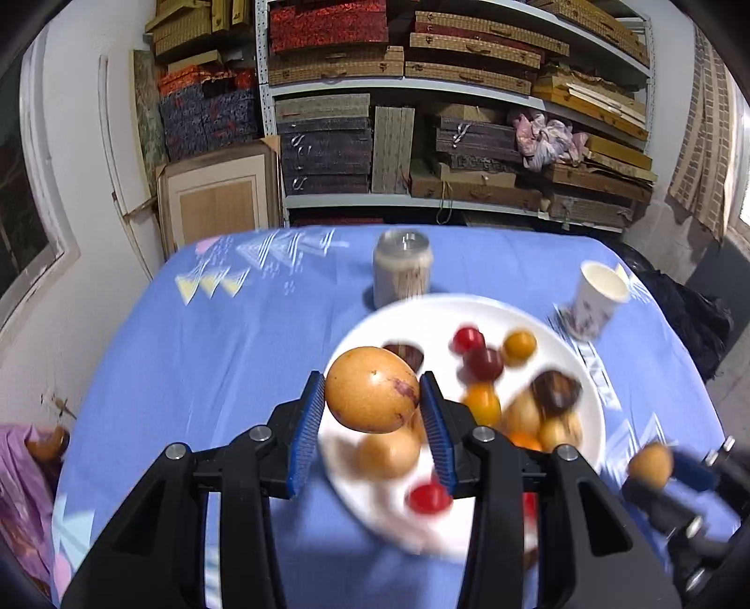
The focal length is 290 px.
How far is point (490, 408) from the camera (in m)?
0.201
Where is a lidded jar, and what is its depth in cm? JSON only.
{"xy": [402, 270], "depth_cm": 28.6}
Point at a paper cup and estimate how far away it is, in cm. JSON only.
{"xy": [598, 300], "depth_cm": 25.2}
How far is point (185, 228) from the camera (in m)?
1.110
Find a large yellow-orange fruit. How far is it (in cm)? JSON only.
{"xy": [371, 387], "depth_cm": 10.8}
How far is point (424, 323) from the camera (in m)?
0.300
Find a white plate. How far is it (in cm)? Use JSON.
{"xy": [422, 319], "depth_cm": 30.0}
